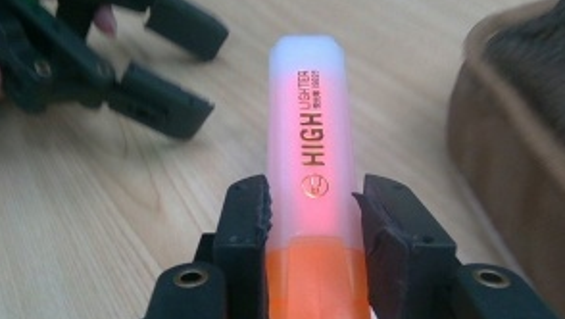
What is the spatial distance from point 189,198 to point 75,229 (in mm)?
49

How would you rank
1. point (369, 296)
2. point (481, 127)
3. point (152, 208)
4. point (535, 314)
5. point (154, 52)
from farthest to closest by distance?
point (154, 52)
point (152, 208)
point (481, 127)
point (369, 296)
point (535, 314)

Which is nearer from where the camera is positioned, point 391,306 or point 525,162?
point 391,306

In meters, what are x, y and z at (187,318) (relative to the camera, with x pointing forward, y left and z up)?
(0.059, 0.014, -0.023)

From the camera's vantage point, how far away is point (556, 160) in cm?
12.0

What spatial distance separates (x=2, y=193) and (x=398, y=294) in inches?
7.59

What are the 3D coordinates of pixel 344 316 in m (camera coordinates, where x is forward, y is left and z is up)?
(0.081, -0.012, -0.031)

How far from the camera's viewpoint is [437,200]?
0.532 ft

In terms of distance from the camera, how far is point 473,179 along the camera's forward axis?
6.14 inches

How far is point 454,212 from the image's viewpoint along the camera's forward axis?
15.8 centimetres

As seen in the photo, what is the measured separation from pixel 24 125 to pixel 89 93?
3.32 inches

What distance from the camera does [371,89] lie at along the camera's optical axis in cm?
21.0

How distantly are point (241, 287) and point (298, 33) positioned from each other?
0.663 feet

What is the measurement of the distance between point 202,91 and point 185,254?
0.10 m

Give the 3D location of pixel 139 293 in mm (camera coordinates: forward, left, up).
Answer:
(151, 53, -49)

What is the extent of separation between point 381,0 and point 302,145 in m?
0.19

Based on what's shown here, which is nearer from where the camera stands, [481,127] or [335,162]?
[335,162]

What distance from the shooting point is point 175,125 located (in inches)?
7.37

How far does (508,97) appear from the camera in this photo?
138 mm

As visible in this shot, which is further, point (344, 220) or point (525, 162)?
point (525, 162)

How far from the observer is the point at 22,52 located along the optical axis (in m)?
0.15

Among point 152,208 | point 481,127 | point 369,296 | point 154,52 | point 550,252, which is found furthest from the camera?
point 154,52

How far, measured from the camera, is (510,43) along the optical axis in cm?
15.0
